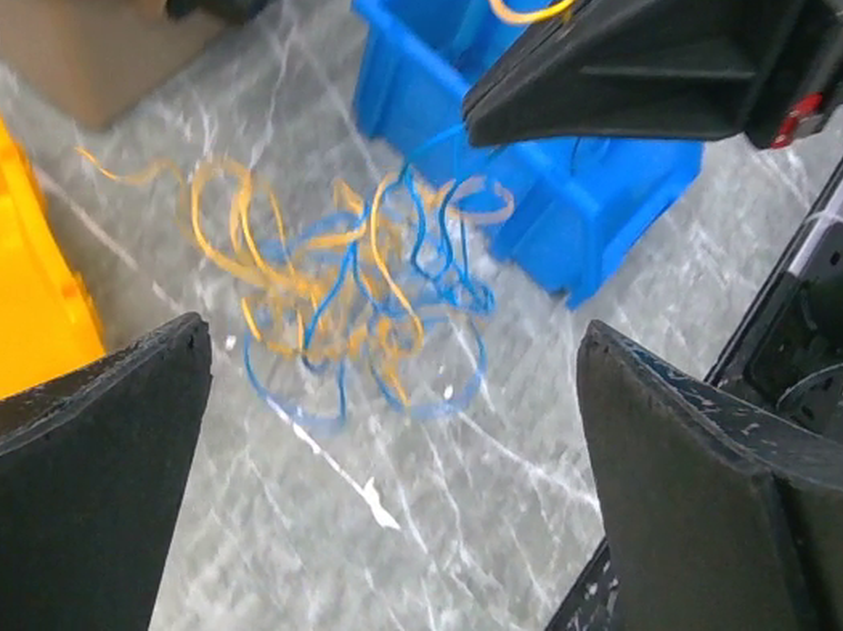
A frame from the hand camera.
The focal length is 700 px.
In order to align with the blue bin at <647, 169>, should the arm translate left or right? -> Right
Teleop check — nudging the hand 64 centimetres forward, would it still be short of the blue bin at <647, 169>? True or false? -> False
